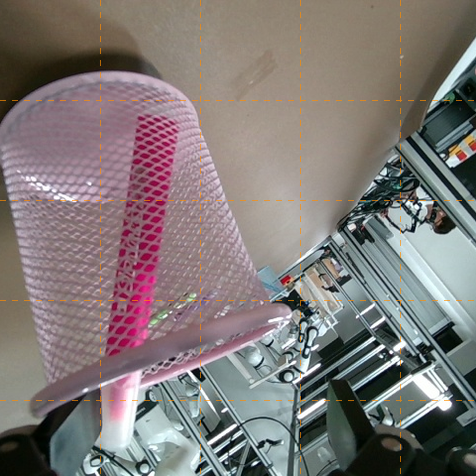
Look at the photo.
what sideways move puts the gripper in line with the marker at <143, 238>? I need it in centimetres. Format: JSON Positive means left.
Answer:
{"left_cm": 2.1}
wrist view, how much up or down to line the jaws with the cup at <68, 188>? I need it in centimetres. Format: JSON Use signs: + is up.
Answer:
{"up_cm": 8.3}
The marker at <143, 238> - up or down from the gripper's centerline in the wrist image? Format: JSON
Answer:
{"answer": "up"}
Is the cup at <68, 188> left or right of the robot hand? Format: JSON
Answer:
{"answer": "left"}
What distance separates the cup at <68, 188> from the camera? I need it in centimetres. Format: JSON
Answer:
{"answer_cm": 13.0}
